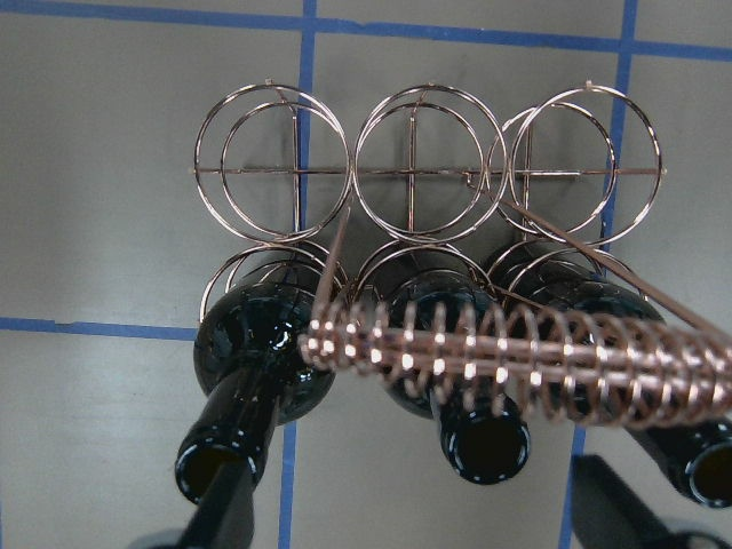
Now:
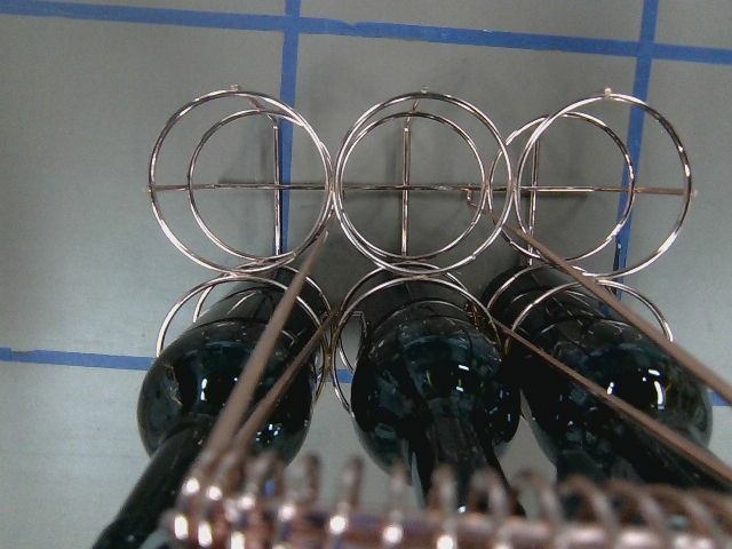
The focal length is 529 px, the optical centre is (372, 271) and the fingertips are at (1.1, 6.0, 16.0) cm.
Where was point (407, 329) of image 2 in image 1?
[418, 287]
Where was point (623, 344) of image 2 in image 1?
[603, 298]
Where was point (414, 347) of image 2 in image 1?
[425, 301]
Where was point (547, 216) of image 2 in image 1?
[539, 197]
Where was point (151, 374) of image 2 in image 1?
[204, 326]
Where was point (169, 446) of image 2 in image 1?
[226, 383]
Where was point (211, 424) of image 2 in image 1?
[260, 358]
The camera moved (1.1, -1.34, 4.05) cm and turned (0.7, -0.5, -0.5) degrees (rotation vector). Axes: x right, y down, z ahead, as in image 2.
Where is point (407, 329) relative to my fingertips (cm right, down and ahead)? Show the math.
Match in image 1: (418, 287)
Lens distortion: small
With the camera's turn undone = (418, 287) rotated by (-0.7, 0.5, 0.5) degrees = (423, 294)
Disparity in y = 294 - 329 = -35 px
Pixels from centre = 294 - 271 = 23 px
Depth = (focal length * move down - pixels from centre * move ahead) / disparity = (529 * (-1.34) - 23 * 4.05) / (-35) = (-708.86 - 93.15) / (-35) = -802.01 / (-35) = 22.9 cm
Right of the camera = (x - centre x) * depth / focal length = (407 - 372) * 22.9 / 529 = 1.5 cm
Down from the camera = (y - centre y) * depth / focal length = (329 - 271) * 22.9 / 529 = 2.5 cm
Offset = (right, down, depth) - fingertips = (1.5, 2.5, 22.9) - (1.1, 6.0, 16.0) = (0.4, -3.5, 6.9) cm
Would the fingertips close on that exact spot? no
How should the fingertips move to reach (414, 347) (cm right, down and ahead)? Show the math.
Match in image 1: (425, 301)
Lens distortion: small
With the camera's turn undone = (425, 301) rotated by (-0.7, 0.5, 0.5) degrees = (429, 308)
Disparity in y = 308 - 347 = -39 px
Pixels from centre = 308 - 271 = 37 px
Depth = (focal length * move down - pixels from centre * move ahead) / disparity = (529 * (-1.34) - 37 * 4.05) / (-39) = (-708.86 - 149.85) / (-39) = -858.71 / (-39) = 22.0 cm
Right of the camera = (x - centre x) * depth / focal length = (414 - 372) * 22.0 / 529 = 1.7 cm
Down from the camera = (y - centre y) * depth / focal length = (347 - 271) * 22.0 / 529 = 3.2 cm
Offset = (right, down, depth) - fingertips = (1.7, 3.2, 22.0) - (1.1, 6.0, 16.0) = (0.6, -2.8, 6.0) cm
Would the fingertips close on that exact spot? no
